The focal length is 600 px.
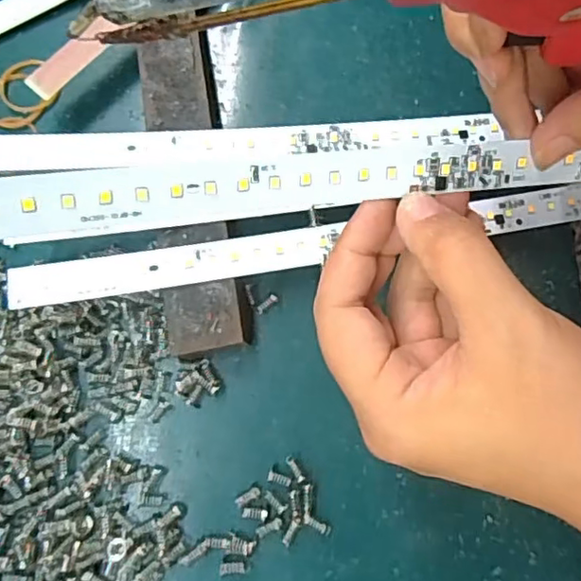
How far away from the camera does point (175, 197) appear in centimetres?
18.2

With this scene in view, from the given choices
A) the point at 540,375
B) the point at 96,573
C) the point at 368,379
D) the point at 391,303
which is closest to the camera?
the point at 540,375

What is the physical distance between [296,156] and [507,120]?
10.6 centimetres

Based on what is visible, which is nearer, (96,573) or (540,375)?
(540,375)

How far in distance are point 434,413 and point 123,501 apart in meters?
0.151

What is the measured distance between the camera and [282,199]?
0.190m

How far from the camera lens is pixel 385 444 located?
19.0 centimetres

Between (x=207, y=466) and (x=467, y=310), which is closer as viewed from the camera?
(x=467, y=310)

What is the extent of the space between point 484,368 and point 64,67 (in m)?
0.244

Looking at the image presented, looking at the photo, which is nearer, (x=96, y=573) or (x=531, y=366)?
(x=531, y=366)

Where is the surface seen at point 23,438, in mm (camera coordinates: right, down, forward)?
(-112, 60, 275)

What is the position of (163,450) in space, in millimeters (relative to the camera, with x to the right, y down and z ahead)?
(-54, 67, 279)

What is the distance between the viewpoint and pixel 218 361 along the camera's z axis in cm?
28.4

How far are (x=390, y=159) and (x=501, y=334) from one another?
133mm

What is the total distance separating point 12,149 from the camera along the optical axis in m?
0.273

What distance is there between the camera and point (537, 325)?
6.75 inches

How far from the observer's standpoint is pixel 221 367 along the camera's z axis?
0.931ft

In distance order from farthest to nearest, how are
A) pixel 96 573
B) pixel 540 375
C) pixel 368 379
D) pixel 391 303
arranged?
pixel 96 573
pixel 391 303
pixel 368 379
pixel 540 375

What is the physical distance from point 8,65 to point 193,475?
23.2 cm

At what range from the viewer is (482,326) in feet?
0.574

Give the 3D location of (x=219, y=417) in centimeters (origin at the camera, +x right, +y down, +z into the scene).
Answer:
(-3.1, 5.4, 28.0)

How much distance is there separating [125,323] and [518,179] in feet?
0.598

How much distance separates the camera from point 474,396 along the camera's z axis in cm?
17.9
